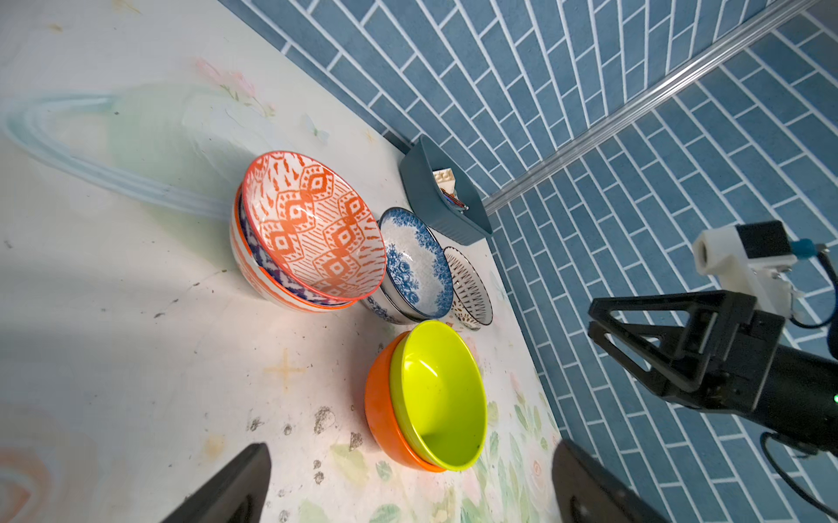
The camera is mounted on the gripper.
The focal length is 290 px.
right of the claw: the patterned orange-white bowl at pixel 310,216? no
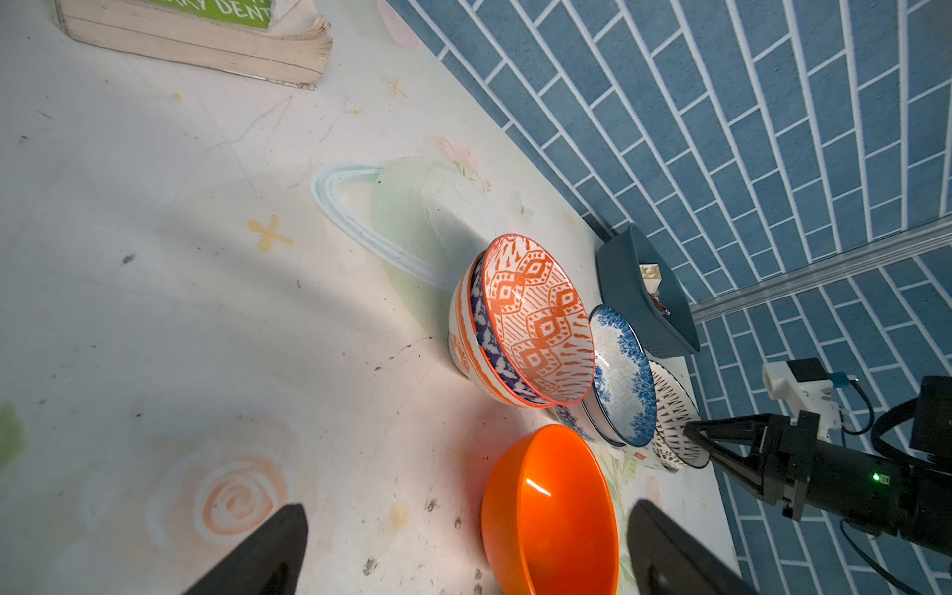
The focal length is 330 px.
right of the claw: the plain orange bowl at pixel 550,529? yes
